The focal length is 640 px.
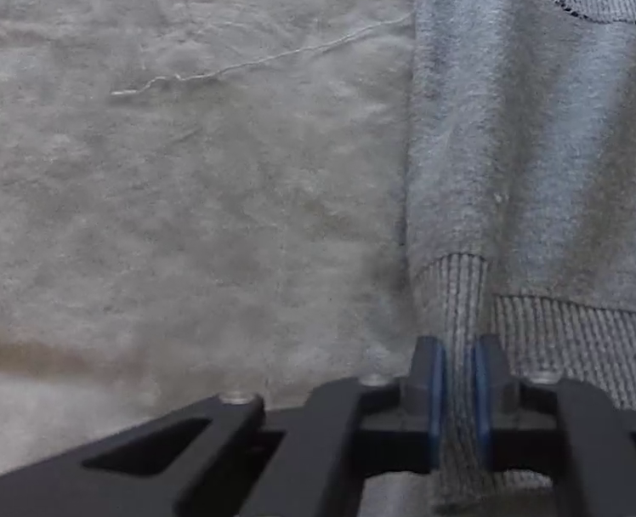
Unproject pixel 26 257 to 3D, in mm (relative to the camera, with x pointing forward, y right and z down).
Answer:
(206, -103, 2)

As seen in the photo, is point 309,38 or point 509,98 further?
point 309,38

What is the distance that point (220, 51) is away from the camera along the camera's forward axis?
269mm

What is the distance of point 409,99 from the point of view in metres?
0.262

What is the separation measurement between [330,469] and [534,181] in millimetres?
182

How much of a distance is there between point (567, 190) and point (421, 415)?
6.21 inches

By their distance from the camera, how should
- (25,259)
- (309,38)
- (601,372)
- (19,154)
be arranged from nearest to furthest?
(601,372) → (25,259) → (19,154) → (309,38)

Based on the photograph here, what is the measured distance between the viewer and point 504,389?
106mm

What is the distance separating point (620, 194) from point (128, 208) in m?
0.189

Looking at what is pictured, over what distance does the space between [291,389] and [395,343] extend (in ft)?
0.120

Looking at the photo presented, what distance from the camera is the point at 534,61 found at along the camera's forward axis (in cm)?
27.3

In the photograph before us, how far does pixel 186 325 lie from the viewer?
19.8 centimetres

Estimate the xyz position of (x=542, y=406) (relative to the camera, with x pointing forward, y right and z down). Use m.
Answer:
(0.098, 0.036, 0.025)

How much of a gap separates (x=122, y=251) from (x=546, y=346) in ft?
0.468

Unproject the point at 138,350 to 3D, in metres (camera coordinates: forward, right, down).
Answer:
(0.192, -0.057, 0.029)

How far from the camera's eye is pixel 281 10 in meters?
0.288

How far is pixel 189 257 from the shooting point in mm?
212

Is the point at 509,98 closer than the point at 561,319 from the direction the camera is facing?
No

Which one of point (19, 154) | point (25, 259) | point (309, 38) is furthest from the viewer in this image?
point (309, 38)

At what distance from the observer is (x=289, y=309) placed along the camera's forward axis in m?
0.204

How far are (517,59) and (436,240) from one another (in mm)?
114

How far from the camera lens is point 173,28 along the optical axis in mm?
276

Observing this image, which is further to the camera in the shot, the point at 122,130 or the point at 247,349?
the point at 122,130
